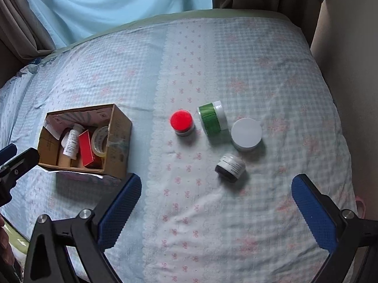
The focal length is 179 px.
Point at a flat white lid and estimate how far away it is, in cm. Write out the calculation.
Pixel: (247, 134)
Opposite edges: (242, 117), (250, 150)
Span in pixels = √((250 - 242)² + (150 - 117)²) = 34 px
Physical span ≈ 7.2 cm
Depth = focal length × physical span / span in pixels = 179 × 7.2 / 34 = 37.9 cm
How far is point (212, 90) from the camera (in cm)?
46.6
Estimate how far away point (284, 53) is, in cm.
51.0
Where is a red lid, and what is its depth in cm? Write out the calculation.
Pixel: (182, 122)
Opposite edges: (181, 110), (181, 132)
Span in pixels = 132 - 110 = 22 px
Physical span ≈ 5.1 cm
Depth = focal length × physical span / span in pixels = 179 × 5.1 / 22 = 41.5 cm
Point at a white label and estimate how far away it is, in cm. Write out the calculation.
Pixel: (231, 163)
Opposite edges: (221, 158), (242, 173)
Span in pixels = √((242 - 221)² + (173 - 158)²) = 26 px
Physical span ≈ 5.1 cm
Depth = focal length × physical span / span in pixels = 179 × 5.1 / 26 = 35.1 cm
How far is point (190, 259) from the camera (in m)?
0.292
